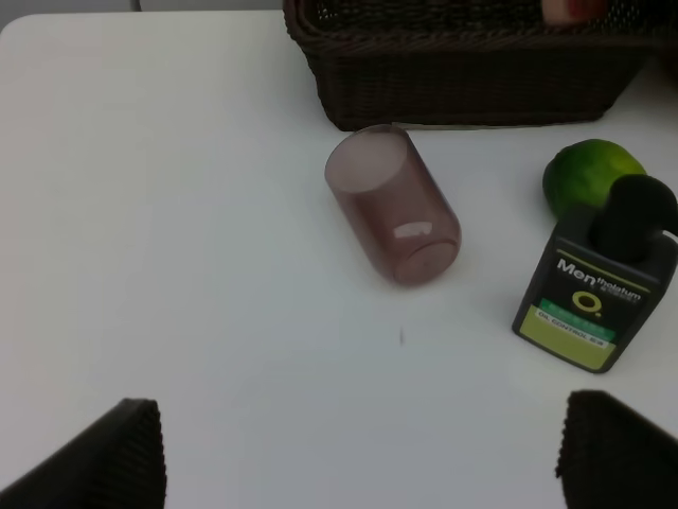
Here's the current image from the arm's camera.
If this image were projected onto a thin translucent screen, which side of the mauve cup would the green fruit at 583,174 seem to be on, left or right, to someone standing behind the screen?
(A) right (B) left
B
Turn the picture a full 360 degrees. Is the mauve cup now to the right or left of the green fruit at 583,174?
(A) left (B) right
A
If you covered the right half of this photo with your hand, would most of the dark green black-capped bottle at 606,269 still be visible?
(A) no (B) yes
A
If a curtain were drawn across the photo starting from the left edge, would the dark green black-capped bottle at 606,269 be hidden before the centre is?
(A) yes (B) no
B
